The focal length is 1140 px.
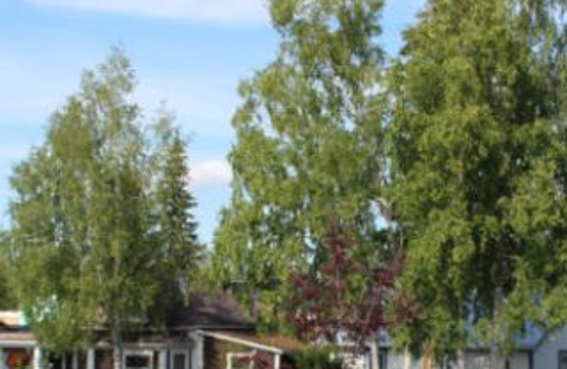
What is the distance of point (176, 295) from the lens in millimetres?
46287

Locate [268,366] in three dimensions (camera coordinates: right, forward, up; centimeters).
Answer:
(-18, 1337, -213)

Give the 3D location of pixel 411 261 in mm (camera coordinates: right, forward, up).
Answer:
(3225, 28494, -1935)

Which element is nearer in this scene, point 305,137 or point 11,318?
point 305,137

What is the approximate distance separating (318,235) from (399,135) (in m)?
4.18

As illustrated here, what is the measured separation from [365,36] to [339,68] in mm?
1281

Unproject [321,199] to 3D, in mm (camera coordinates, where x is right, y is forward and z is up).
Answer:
(1066, 31887, -419)

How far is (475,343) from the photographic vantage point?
102 feet

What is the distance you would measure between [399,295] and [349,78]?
67.7 feet

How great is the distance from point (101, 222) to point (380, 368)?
12.5m

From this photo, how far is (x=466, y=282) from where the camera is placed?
94.5 ft

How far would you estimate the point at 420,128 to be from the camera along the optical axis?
94.5 feet

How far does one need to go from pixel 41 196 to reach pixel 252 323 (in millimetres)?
9925

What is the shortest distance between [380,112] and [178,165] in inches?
608

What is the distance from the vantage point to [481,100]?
93.3ft

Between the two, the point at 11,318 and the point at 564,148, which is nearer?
the point at 564,148

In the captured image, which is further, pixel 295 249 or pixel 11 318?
pixel 11 318

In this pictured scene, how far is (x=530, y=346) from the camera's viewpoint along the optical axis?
3374 centimetres

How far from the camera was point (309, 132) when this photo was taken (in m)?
33.0

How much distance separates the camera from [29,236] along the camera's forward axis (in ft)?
142

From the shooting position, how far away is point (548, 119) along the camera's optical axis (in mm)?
29792
